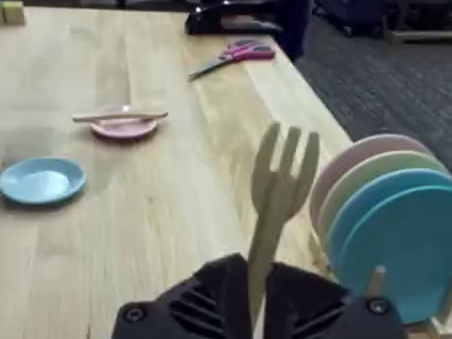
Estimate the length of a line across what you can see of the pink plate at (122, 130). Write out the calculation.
Physical size ≈ 6.9 cm
Edges: (92, 129), (154, 129)
Apparent size = 154 - 92 = 62 px
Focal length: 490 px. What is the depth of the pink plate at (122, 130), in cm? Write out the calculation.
Distance from the camera = focal length * physical size / apparent size = 490 * 6.9 / 62 = 54.5 cm
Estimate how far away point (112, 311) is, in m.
0.367
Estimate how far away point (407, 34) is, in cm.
365.8
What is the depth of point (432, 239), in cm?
33.7
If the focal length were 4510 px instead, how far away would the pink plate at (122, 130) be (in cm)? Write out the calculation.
Distance from the camera = focal length * physical size / apparent size = 4510 * 6.9 / 62 = 501.9 cm
